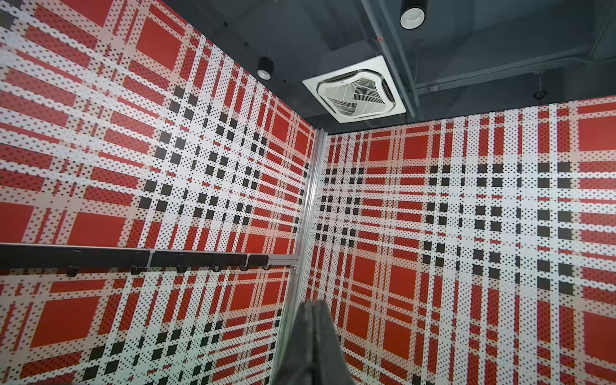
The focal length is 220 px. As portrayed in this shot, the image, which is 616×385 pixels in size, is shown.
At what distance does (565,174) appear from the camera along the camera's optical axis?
470 millimetres

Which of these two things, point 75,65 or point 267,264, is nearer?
point 75,65

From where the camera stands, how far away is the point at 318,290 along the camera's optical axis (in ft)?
2.477

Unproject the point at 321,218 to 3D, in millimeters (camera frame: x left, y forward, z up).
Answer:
(-34, 815, -101)

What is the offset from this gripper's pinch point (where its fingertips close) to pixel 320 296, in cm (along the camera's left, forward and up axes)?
(-2.7, 65.2, -29.1)

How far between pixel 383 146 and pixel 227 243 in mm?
567

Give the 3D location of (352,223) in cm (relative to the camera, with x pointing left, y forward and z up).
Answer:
(-13.6, 73.7, -10.4)

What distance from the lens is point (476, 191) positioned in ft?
1.827

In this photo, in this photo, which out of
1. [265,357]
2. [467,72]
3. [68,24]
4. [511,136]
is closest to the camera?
[68,24]

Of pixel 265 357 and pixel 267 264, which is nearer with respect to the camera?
pixel 267 264

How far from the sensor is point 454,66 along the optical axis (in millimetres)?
2442

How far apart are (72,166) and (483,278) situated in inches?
33.63

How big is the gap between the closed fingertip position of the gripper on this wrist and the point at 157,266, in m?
0.476

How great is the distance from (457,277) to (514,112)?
1.360ft

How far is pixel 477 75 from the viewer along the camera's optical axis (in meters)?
2.326

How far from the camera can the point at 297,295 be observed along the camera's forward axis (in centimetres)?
79.1

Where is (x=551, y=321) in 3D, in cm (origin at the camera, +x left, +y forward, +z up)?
(-48.1, 43.5, -24.8)

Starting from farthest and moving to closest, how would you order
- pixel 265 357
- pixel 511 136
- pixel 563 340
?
pixel 265 357, pixel 511 136, pixel 563 340

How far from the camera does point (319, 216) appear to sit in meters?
0.821

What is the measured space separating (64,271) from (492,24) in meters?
3.387

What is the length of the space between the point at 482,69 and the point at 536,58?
1.342ft

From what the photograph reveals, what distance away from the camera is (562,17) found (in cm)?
198.1

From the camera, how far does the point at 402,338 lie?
0.577 meters

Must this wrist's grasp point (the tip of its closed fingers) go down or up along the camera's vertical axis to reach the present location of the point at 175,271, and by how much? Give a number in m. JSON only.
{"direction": "down", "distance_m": 0.127}

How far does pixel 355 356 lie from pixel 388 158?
1.874ft

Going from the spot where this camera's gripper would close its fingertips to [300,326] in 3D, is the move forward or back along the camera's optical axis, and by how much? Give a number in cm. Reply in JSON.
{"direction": "back", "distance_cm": 1.7}

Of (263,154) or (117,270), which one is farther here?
(263,154)
